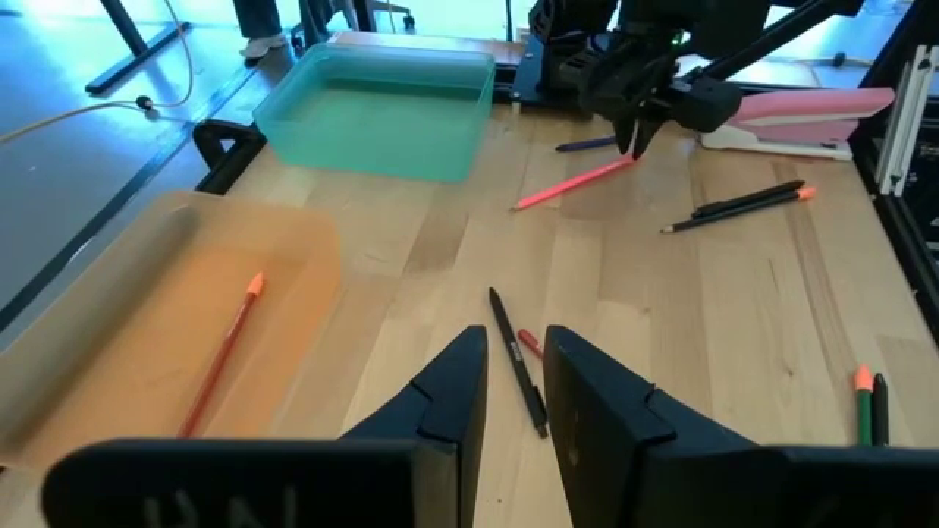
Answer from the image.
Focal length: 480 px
Operator: Is the right half of the image free of the orange pencil near <256, 286>?
[A] no [B] yes
Robot: [B] yes
Operator: Always grabbing the leftmost remaining item in view, which of the orange pencil near <256, 286> or the black pen near <530, 390> gets picked second?
[A] the orange pencil [B] the black pen
Robot: [B] the black pen
Operator: If the robot collected items in top-down order as shown in the photo, which of the orange pencil near <256, 286> or the black pen near <530, 390> would be collected later?
[A] the orange pencil [B] the black pen
Robot: [B] the black pen
